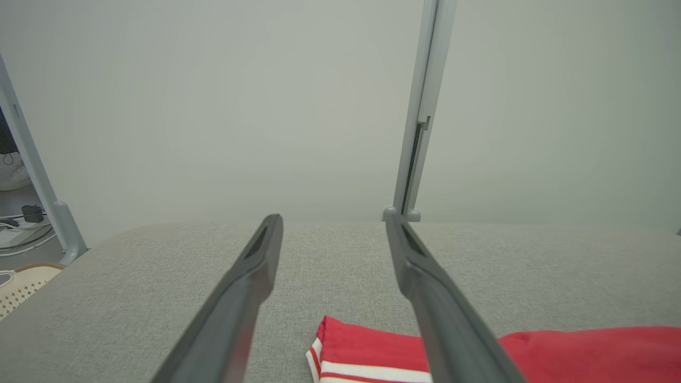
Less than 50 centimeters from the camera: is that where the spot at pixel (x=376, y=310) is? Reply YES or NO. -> YES
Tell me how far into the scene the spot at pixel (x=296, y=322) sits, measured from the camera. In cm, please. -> Roughly 24.8 centimeters
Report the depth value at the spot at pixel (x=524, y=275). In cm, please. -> Roughly 32.2 centimeters
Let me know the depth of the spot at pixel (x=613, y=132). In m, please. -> Roughly 0.689 meters
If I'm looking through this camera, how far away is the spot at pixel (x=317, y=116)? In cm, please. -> Roughly 66.1 centimeters
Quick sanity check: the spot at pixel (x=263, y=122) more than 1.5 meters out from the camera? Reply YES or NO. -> NO
